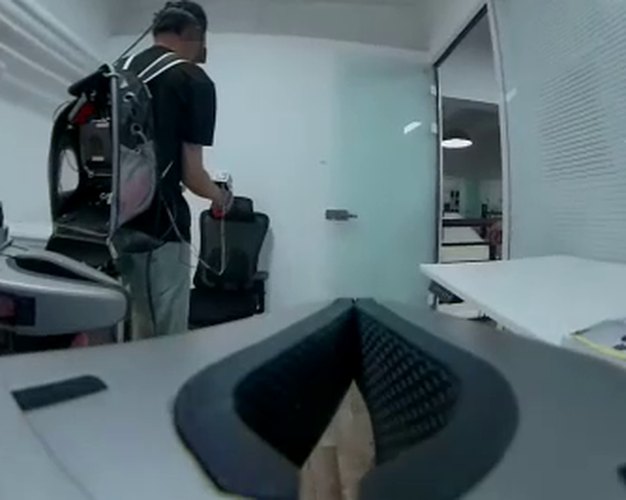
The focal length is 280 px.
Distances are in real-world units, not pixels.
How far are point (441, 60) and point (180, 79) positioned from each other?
2030 mm

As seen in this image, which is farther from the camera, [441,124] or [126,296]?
[441,124]

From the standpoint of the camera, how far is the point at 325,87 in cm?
194.5

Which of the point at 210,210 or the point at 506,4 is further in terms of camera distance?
the point at 210,210

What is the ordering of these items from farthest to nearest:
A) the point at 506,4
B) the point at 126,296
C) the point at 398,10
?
the point at 398,10 → the point at 506,4 → the point at 126,296

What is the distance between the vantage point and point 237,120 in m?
2.01

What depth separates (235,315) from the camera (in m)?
1.77

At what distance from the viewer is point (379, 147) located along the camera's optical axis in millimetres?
2001

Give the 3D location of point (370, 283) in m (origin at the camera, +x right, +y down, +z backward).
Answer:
(0.423, 0.262, -2.160)

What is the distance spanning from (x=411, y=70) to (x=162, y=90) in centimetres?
200.3

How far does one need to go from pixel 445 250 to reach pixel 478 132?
1.28m

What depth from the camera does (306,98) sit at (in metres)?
1.96

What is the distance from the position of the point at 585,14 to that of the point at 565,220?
79.8cm

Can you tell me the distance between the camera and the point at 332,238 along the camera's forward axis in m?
2.11

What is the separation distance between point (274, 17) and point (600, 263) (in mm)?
2735

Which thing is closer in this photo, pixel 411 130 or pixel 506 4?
pixel 506 4

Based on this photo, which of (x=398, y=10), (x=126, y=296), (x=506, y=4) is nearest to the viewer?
(x=126, y=296)

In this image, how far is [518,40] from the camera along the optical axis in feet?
2.88

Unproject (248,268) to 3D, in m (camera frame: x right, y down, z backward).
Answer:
(-0.439, 0.135, -1.990)

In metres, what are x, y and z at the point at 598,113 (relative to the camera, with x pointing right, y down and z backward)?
(0.959, -0.386, -0.584)

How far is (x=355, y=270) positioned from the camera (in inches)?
84.41

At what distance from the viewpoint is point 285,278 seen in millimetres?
2157

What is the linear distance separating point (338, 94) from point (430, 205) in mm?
1144
